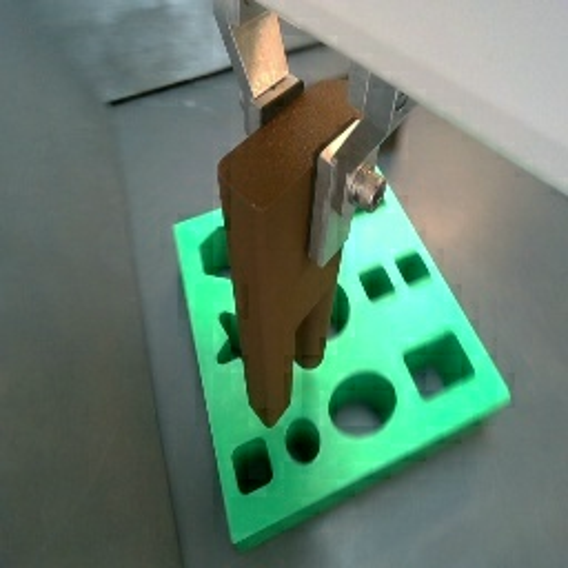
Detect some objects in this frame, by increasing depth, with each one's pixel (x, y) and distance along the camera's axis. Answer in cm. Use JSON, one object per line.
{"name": "gray metal plate", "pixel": [85, 484], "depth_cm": 23.6}
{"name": "green board with holes", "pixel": [404, 371], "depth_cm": 28.3}
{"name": "gray metal plate", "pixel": [498, 495], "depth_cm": 28.6}
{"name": "gray metal plate", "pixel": [123, 49], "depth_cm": 52.6}

